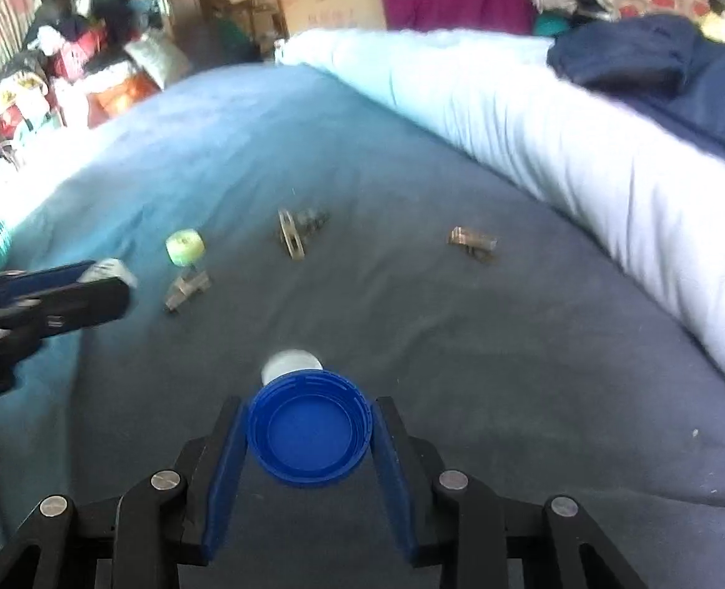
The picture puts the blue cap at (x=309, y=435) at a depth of 0.11 m.
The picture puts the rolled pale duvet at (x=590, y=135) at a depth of 0.24 m.
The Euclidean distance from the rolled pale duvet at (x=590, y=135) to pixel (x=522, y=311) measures 0.16 m.
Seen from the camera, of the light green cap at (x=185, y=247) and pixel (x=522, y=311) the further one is the light green cap at (x=185, y=247).
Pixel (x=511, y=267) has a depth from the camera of 0.26 m.
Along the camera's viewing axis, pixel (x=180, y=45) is 1.69 m out.
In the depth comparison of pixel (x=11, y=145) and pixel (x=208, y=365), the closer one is pixel (x=208, y=365).
